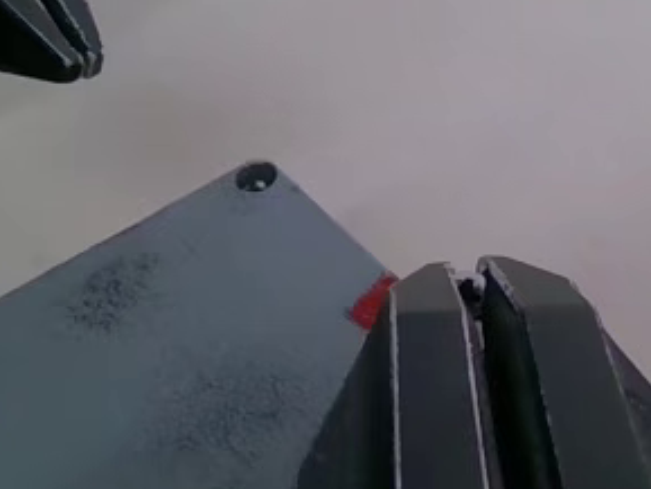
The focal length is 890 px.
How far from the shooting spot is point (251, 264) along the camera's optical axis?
0.15 meters

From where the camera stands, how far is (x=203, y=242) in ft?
0.49

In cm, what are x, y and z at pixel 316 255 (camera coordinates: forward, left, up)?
(14.8, 0.1, -0.2)

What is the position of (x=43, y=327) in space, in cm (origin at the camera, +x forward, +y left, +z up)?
(14.2, 4.4, -1.3)

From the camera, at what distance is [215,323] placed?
14.0 cm

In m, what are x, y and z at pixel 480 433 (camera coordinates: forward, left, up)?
(0.066, -0.012, -0.014)

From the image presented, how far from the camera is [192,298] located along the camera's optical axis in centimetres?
14.3

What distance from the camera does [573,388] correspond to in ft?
0.22

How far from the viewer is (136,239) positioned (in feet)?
0.50

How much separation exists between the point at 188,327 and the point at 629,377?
0.08 metres

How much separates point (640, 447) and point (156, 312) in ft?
0.30

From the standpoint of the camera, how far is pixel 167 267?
148 mm

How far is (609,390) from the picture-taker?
0.07 m

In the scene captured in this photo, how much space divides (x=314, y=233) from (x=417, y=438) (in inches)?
3.47

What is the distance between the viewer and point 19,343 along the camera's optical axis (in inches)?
5.52

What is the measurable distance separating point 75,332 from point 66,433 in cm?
1.8

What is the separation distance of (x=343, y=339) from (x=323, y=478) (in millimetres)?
68
